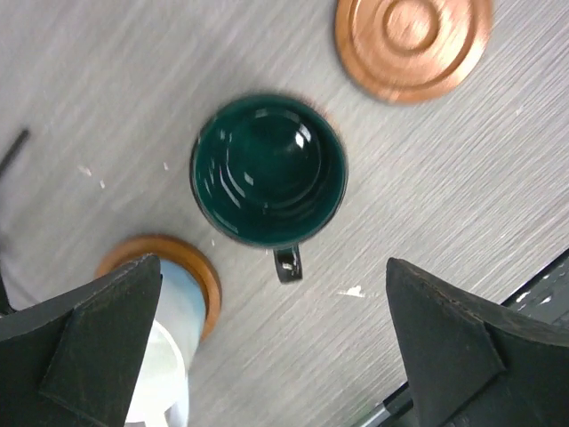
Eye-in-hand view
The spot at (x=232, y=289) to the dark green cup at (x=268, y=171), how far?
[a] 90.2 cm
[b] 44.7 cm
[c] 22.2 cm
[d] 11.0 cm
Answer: [d]
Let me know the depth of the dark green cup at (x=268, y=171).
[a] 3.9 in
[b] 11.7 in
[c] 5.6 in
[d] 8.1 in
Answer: [b]
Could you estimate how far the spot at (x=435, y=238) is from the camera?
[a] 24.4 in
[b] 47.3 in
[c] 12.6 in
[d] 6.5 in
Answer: [c]
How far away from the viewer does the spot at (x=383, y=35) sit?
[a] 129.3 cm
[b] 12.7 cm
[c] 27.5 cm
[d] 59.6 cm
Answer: [c]
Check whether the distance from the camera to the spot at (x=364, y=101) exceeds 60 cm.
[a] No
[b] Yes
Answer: [a]
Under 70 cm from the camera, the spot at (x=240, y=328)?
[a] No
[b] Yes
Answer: [b]
